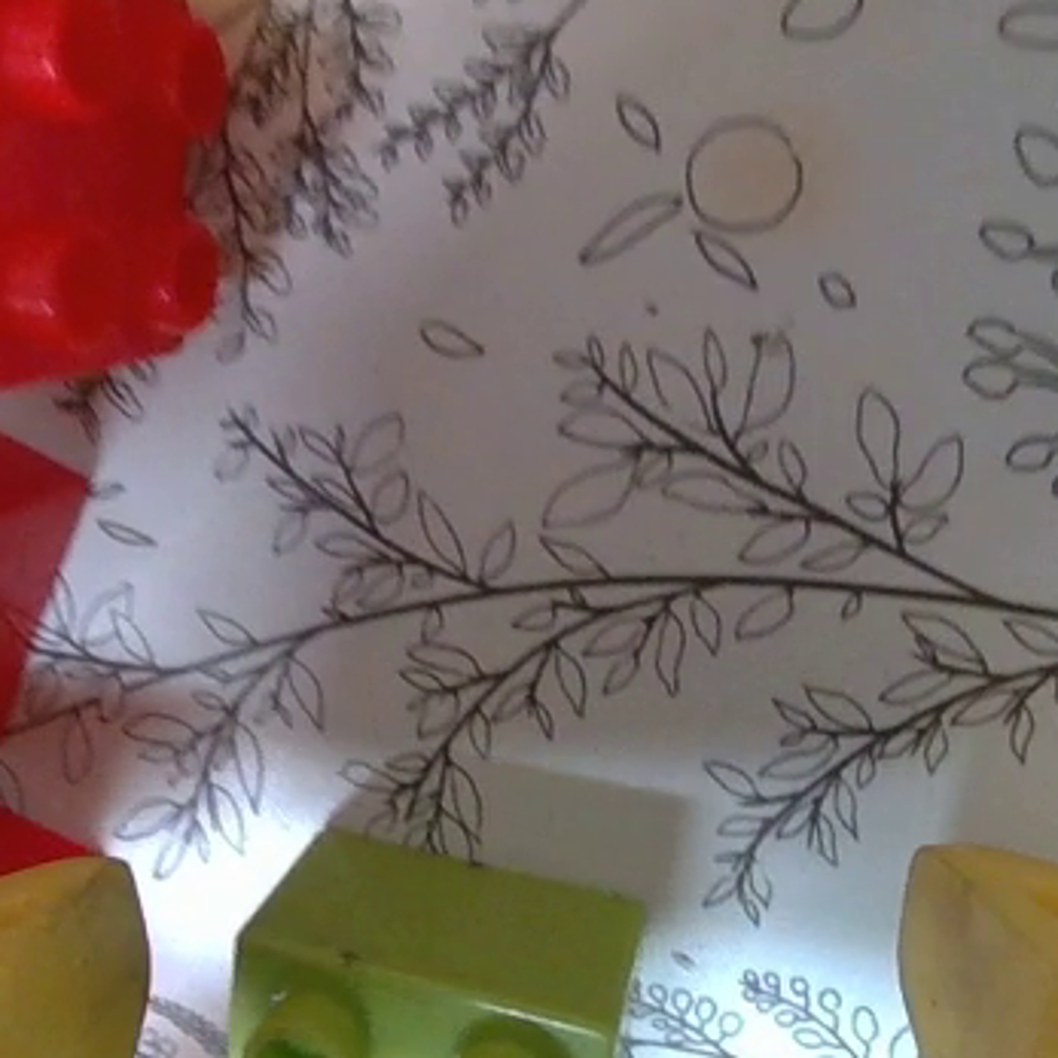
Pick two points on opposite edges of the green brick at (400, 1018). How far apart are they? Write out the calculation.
Real size ≈ 3.2 cm
Endpoints: (233, 1005), (616, 1035)
Apparent size = √((616 - 233)² + (1035 - 1005)²) = 384 px
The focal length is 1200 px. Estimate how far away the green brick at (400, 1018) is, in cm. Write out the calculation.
Distance from the camera = focal length × real size / apparent size = 1200 × 3.2 / 384 = 10.0 cm
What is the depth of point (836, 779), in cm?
10.2
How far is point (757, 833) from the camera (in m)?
0.104
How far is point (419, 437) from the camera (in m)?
0.105
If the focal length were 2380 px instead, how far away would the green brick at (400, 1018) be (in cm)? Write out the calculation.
Distance from the camera = focal length × real size / apparent size = 2380 × 3.2 / 384 = 19.8 cm
